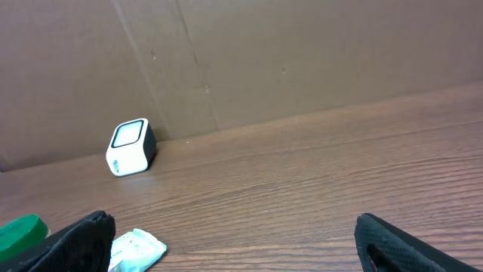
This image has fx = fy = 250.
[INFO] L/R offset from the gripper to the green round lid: left by 0.276 m
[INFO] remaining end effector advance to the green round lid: 0.157 m
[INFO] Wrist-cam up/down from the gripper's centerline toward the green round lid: down
